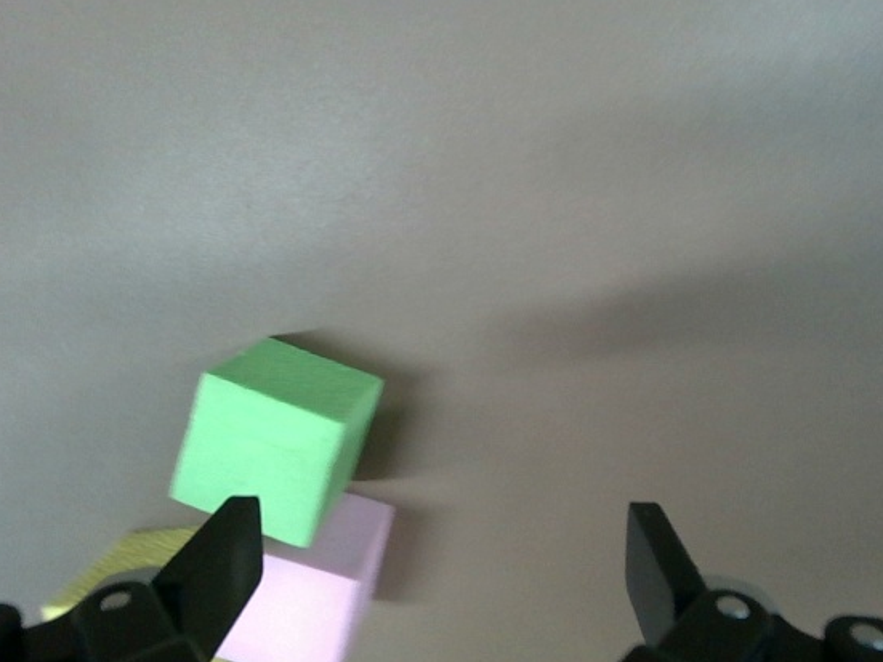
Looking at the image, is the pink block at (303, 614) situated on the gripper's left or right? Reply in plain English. From the hand's current position, the pink block at (303, 614) is to the left.
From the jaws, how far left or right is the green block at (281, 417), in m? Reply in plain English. Laterally, the green block at (281, 417) lies away from the gripper tips by 0.070 m to the left.
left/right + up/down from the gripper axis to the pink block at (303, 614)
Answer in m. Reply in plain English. The sideways and vertical offset from the gripper's axis to the pink block at (303, 614) is 0.068 m to the left and 0.082 m down.
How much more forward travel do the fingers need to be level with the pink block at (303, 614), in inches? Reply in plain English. To be level with the pink block at (303, 614), the gripper must still advance 3.7 in.
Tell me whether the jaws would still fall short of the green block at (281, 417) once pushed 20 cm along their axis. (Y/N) N
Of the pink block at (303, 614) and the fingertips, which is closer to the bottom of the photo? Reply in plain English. The pink block at (303, 614) is closer to the bottom edge than the fingertips.
